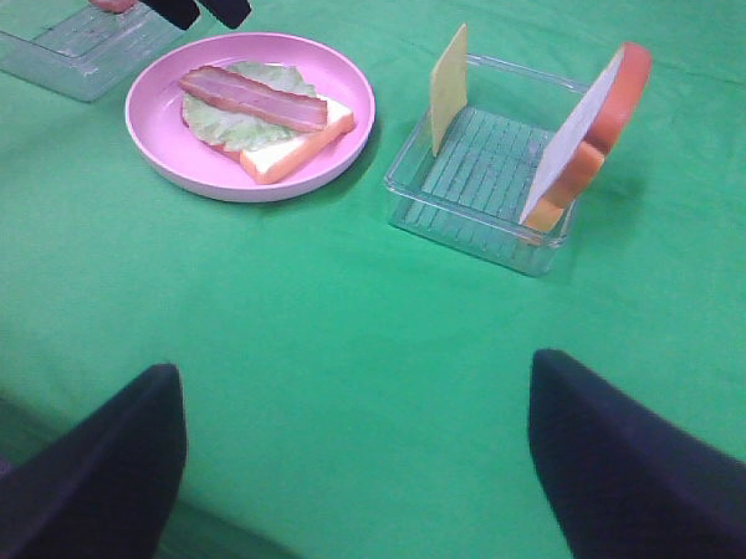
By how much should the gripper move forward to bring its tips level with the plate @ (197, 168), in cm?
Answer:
38.7
